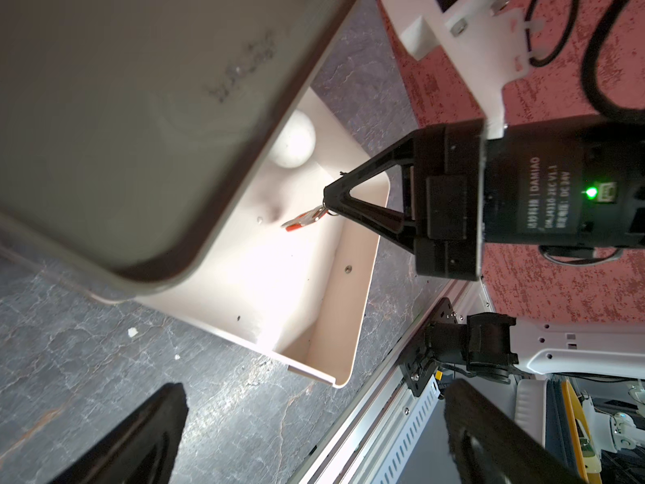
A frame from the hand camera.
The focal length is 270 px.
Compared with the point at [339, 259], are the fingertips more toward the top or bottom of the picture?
bottom
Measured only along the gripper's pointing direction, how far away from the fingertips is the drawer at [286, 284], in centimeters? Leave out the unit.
14.4
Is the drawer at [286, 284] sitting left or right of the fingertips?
left
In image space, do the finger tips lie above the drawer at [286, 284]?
no
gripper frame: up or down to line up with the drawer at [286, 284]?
down
